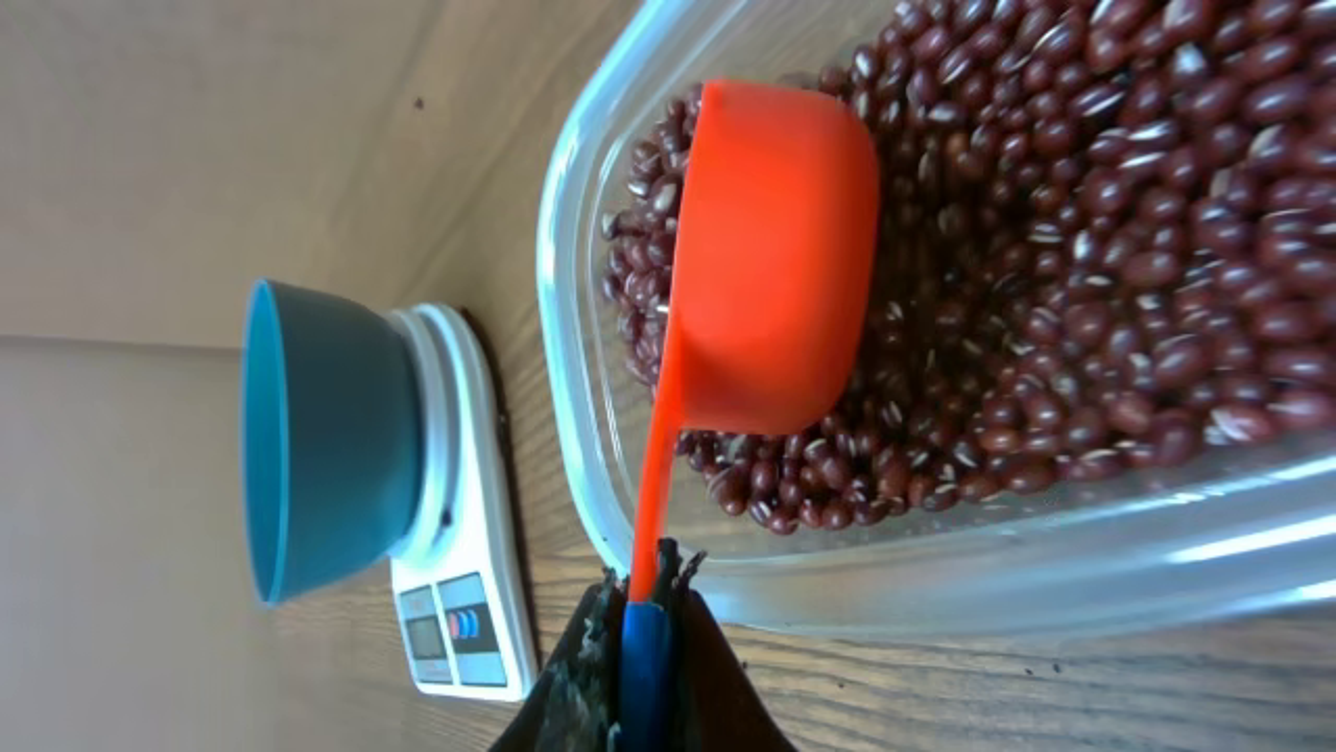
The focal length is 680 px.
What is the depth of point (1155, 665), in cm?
12.8
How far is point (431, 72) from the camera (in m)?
0.47
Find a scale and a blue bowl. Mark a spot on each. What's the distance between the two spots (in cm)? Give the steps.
Scale: at (456, 583), depth ≈ 35.2 cm
Blue bowl: at (330, 431), depth ≈ 29.7 cm
Gap across the image ≈ 9.2 cm
Depth gap = 35.2 - 29.7 = 5.5 cm
Distance = √(gap across the image² + depth gap²) = √(9.2² + 5.5²) = 10.7 cm
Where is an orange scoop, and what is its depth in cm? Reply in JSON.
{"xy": [777, 220], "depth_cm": 9.8}
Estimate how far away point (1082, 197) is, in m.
0.11
